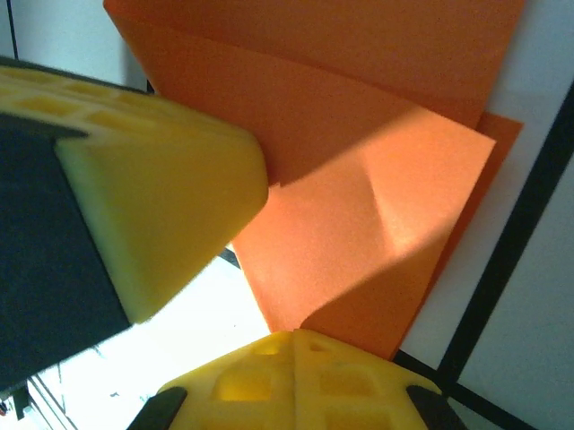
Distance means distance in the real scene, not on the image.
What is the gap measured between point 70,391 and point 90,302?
22.8cm

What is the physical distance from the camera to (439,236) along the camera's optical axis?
0.206 ft

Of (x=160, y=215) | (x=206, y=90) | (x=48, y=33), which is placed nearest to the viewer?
(x=160, y=215)

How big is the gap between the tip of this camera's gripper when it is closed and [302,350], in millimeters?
17

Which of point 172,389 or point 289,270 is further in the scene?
point 289,270

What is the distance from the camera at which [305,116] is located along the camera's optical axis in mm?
72

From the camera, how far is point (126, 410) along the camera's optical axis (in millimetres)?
179

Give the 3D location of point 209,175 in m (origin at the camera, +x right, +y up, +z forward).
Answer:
(-0.014, 0.008, 0.066)

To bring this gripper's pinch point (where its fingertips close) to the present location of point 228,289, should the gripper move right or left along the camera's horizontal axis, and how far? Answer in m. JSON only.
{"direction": "left", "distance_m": 0.020}

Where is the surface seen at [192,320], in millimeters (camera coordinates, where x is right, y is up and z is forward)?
(-33, -35, 122)

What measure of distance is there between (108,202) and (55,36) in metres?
0.117

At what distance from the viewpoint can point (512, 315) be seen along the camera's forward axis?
2.40 inches

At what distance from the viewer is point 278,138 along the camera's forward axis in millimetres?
77

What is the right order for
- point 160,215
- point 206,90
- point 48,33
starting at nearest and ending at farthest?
point 160,215, point 206,90, point 48,33

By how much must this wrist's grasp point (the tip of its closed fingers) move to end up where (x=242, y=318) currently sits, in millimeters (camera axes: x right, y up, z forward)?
(-15, 5, 13)

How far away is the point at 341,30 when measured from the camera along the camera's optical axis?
0.213ft

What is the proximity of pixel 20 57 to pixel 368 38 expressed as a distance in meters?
0.163

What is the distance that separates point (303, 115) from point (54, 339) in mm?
63

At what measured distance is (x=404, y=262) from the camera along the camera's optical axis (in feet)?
0.222

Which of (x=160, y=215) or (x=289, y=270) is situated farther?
(x=289, y=270)

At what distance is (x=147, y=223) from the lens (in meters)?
0.059

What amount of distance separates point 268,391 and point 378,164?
49 mm

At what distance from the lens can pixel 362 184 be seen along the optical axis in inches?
2.71

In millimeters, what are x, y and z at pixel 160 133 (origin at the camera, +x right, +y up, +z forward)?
(-22, 15, 61)

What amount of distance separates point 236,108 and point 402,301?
5.5 centimetres

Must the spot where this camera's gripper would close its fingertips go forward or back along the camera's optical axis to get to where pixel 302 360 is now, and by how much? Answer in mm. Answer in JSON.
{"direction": "back", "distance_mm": 20}

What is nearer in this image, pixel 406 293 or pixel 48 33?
pixel 406 293
